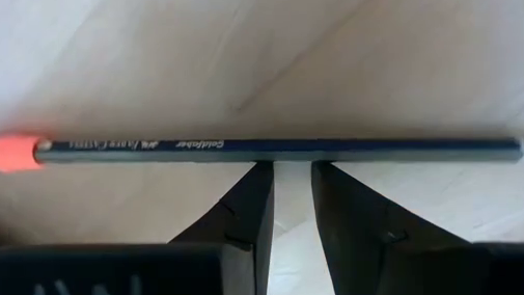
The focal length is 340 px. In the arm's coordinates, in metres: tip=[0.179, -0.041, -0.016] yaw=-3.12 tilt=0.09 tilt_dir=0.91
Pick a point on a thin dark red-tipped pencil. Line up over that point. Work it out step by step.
Thin dark red-tipped pencil: pixel (278, 148)
Spot straight below the gripper: (291, 175)
Offset right in the image ~ -0.004 m
Offset up in the image ~ 0.013 m
Image right, in the arm's axes = (cos(yaw), sin(yaw)) = (cos(-3.12), sin(-3.12)) = (-1.000, -0.022)
Image up, in the arm's axes = (-sin(yaw), cos(yaw)) = (0.022, -1.000)
Move = offset right * image right + offset up * image up = -0.004 * (-1.000, -0.022) + 0.013 * (0.022, -1.000) = (0.004, -0.013) m
Goal = tip + move = (0.179, -0.041) + (0.004, -0.013) = (0.183, -0.054) m
Length of the move = sqrt(0.004**2 + (-0.013)**2) = 0.014 m
Lined up already (within 0.02 m)? 0.014 < 0.02, so yes
